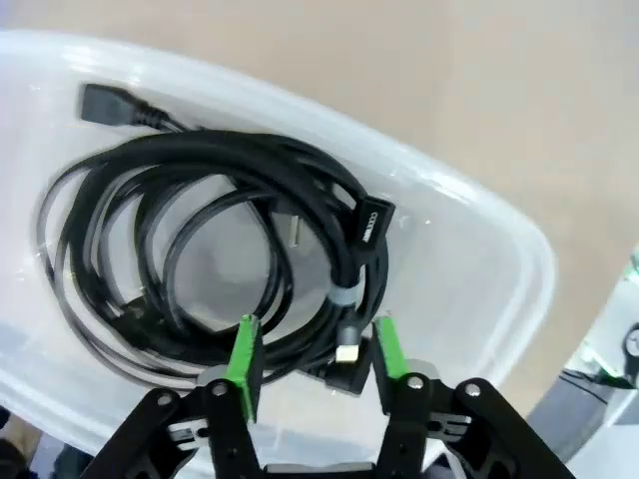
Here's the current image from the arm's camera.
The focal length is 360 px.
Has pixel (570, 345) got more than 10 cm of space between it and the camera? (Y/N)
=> Y
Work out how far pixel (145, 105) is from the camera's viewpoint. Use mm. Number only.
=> 172
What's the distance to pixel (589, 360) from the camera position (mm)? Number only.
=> 474
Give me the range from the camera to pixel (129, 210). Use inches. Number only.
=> 8.3
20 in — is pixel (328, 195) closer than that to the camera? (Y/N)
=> Y
